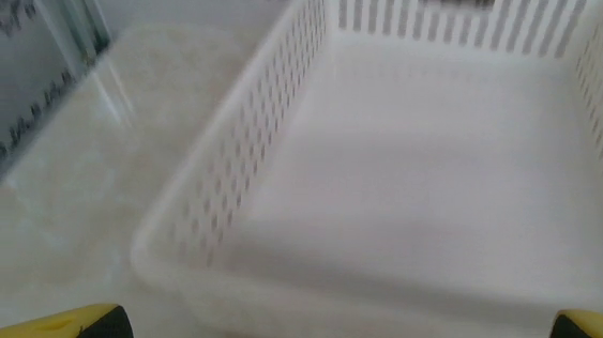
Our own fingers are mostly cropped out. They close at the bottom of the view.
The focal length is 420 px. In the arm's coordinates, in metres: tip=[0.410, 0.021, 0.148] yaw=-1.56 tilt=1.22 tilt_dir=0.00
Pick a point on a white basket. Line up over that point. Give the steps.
White basket: at (477, 166)
Spot straight below the gripper: below the image
Error right in the image: about 0.109 m
Error up in the image: about 0.185 m
Image right, in the arm's axes = (cos(yaw), sin(yaw)) = (cos(-1.56), sin(-1.56)) = (0.011, -1.000)
Image up, in the arm's axes = (-sin(yaw), cos(yaw)) = (1.000, 0.011)
Move = error right * image right + error up * image up = 0.109 * (0.011, -1.000) + 0.185 * (1.000, 0.011) = (0.186, -0.107) m
Goal = tip + move = (0.410, 0.021) + (0.186, -0.107) = (0.596, -0.086) m
Distance to move = sqrt(0.186^2 + (-0.107)^2) = 0.215 m
Lined up before the move (within 0.02 m)? 0.215 >= 0.02, so no
